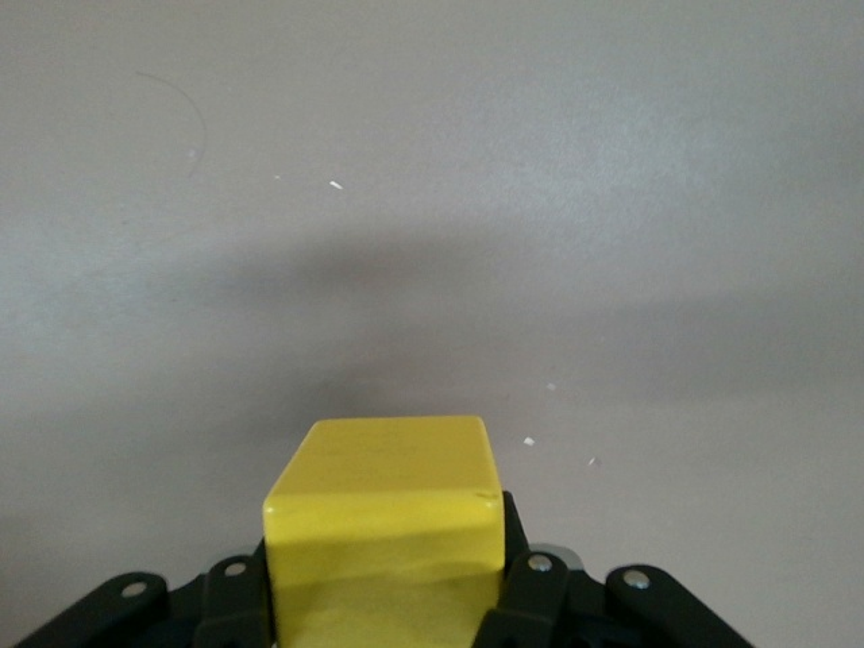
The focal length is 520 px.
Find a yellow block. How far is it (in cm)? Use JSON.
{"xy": [385, 506], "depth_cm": 10.7}
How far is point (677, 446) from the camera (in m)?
0.280
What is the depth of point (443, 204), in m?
0.265
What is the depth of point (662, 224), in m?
0.259
